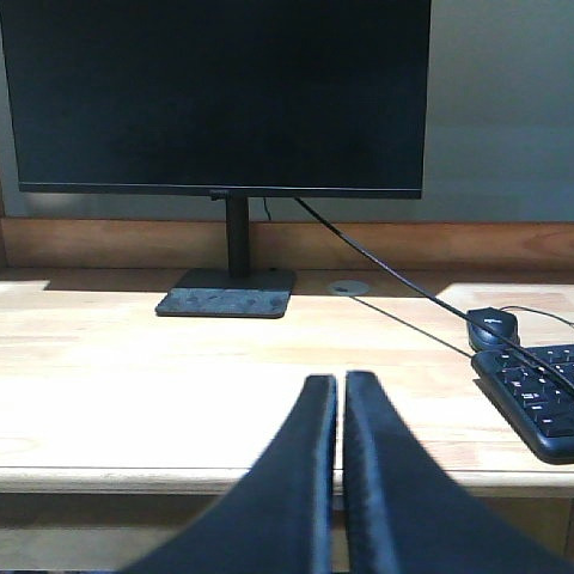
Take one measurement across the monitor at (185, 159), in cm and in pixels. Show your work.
Actual size ≈ 53.5 cm
Edges: (16, 159), (423, 159)
Size in the image = 423 − 16 = 407 px
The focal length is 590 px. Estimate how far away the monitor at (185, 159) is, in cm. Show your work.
Distance from the camera = focal length × actual size ÷ size in the image = 590 × 53.5 ÷ 407 = 77.6 cm
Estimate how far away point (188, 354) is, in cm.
68.7
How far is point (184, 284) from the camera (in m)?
0.89
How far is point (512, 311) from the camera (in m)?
0.83
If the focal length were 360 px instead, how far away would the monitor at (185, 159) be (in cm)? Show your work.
Distance from the camera = focal length × actual size ÷ size in the image = 360 × 53.5 ÷ 407 = 47.3 cm
